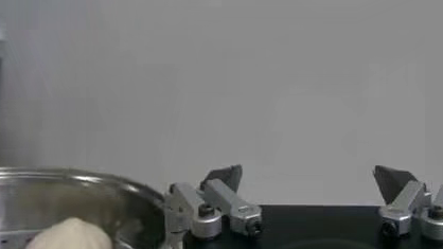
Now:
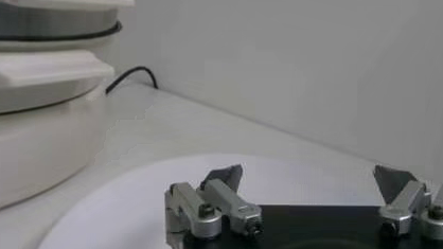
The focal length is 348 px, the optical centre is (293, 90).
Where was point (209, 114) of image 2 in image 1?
out of view
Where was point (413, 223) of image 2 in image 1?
on the gripper
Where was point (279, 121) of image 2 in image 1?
out of view
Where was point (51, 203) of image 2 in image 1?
out of view
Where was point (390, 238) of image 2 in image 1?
on the gripper
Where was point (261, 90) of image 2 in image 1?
out of view
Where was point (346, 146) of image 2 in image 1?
out of view
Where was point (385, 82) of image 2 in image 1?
out of view
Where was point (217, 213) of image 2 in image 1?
on the gripper
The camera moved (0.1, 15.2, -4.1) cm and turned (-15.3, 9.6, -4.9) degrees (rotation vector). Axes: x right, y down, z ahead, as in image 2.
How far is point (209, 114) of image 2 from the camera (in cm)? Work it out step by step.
Match in image 1: out of view, so can't triangulate
Estimated depth ≈ 55.2 cm
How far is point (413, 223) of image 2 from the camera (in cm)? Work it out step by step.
Match in image 1: it moves with the camera, so can't triangulate
Estimated depth ≈ 15.6 cm
